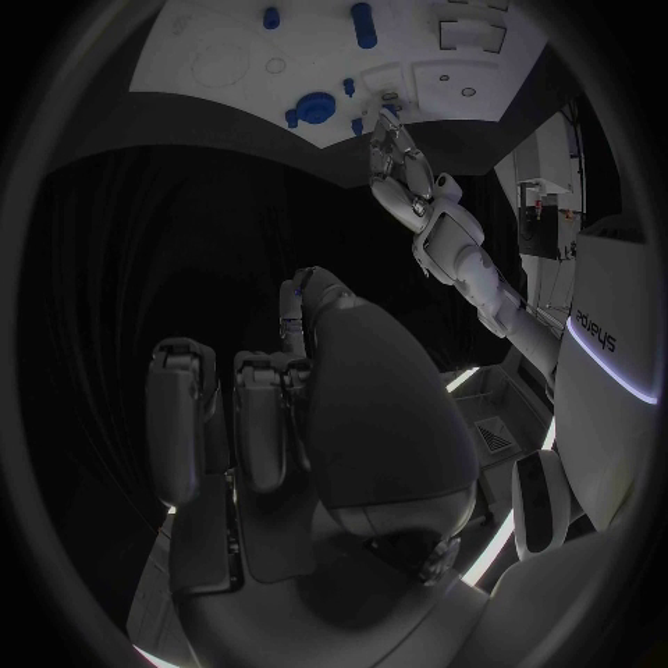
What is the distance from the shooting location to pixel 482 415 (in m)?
2.214

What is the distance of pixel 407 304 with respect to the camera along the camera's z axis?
1.114 m

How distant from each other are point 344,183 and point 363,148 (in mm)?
357

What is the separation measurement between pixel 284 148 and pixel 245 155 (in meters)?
0.092

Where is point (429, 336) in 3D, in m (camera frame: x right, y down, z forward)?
(0.702, 0.012, 1.208)

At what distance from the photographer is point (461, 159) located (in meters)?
0.379

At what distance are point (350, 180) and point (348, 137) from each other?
401 mm

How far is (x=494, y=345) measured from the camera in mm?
1230

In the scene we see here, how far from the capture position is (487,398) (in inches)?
94.74

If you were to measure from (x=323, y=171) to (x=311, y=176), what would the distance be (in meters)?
0.046

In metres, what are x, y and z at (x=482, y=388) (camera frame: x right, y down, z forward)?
(2.575, 0.745, 2.483)

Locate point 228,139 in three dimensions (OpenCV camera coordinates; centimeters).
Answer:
(-19.1, -29.6, 24.8)

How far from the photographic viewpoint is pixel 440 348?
1.251 m

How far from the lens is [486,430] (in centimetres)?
198.6

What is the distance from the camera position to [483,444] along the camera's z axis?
1.839 metres

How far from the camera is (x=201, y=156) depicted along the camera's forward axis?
0.799ft
